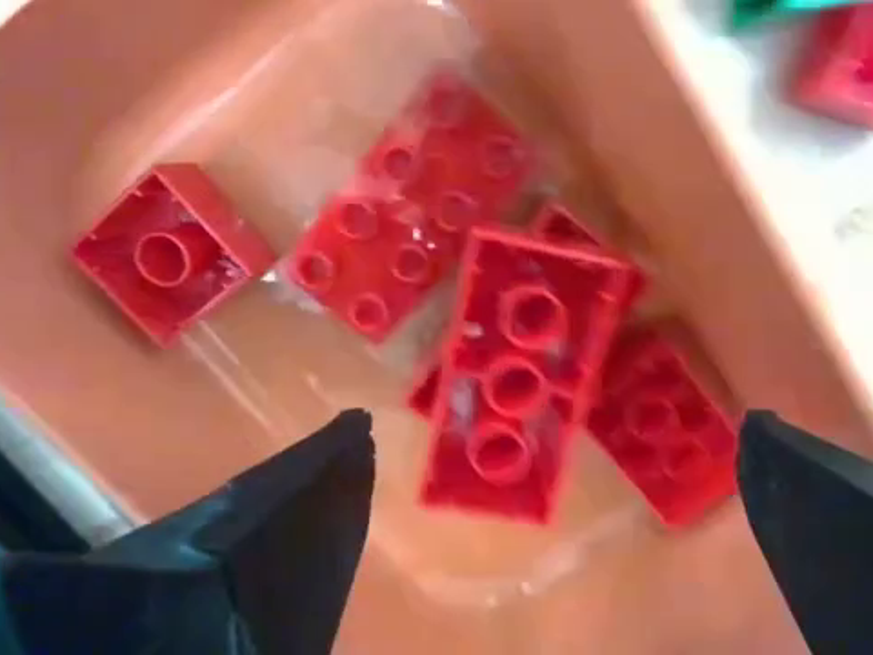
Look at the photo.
<question>Work out how much the end effector should move sideways and vertically to point at the red block located at (170,253). Roughly is fine.</question>
<answer>Left: 9 centimetres, up: 3 centimetres.</answer>
